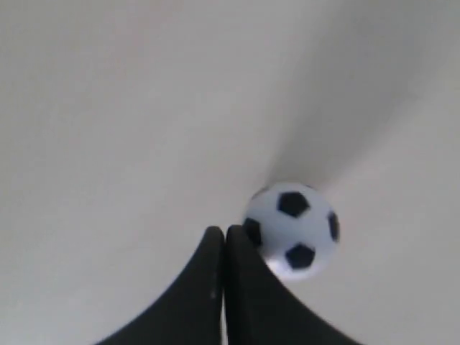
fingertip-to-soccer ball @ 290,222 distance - 2.3 cm
